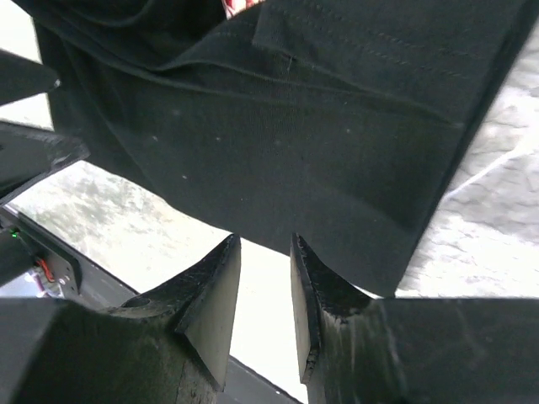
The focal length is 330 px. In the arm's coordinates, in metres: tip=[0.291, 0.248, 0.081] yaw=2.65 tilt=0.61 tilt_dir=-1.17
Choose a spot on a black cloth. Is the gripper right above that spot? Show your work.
Black cloth: at (321, 119)
Spot straight below the gripper: (315, 189)
Gap right in the picture ≈ 0.002 m
Gap up in the picture ≈ 0.042 m
Picture right, in the arm's axes = (cos(yaw), sin(yaw)) = (cos(2.65), sin(2.65)) = (-0.882, 0.472)
Picture up, in the arm's axes = (-sin(yaw), cos(yaw)) = (-0.472, -0.882)
Move = gap right × picture right + gap up × picture up = 0.002 × (-0.882, 0.472) + 0.042 × (-0.472, -0.882) = (-0.022, -0.036) m
New position = tip + move = (0.291, 0.248) + (-0.022, -0.036) = (0.269, 0.212) m
Length of the move = √((-0.022)² + (-0.036)²) = 0.042 m
Lined up (within 0.02 m)? 0.042 ≥ 0.02, so no
